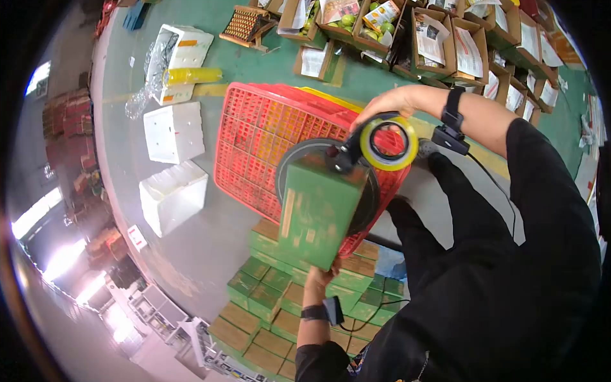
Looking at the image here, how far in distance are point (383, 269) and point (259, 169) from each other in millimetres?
1132

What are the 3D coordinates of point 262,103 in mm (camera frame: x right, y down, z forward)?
(-122, -245, 506)

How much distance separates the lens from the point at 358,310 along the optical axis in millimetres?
1018

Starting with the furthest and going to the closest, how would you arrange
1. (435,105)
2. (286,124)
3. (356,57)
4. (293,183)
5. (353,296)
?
1. (353,296)
2. (356,57)
3. (286,124)
4. (293,183)
5. (435,105)

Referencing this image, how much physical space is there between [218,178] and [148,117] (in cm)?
165.1

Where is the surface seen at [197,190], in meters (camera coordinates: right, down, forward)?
(-0.940, -0.005, 1.541)

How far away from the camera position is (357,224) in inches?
20.70

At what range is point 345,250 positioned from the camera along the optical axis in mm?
599

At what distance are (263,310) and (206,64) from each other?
171.8 cm

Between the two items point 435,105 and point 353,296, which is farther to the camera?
point 353,296

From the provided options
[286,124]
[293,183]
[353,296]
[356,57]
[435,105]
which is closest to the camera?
[435,105]

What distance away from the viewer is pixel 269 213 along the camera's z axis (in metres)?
0.67

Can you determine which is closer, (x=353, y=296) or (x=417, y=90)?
(x=417, y=90)

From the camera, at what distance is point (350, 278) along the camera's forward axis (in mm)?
924

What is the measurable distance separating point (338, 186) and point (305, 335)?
334mm

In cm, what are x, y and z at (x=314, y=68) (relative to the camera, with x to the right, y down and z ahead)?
(3.9, -60.8, 84.7)

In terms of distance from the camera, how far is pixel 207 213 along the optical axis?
6.112 feet

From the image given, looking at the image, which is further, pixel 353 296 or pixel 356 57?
pixel 353 296

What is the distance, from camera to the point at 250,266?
108.7 cm

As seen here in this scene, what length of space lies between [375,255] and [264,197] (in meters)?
0.72

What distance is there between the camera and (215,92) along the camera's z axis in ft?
4.02

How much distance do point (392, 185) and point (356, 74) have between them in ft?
2.51

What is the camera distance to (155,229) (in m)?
1.31
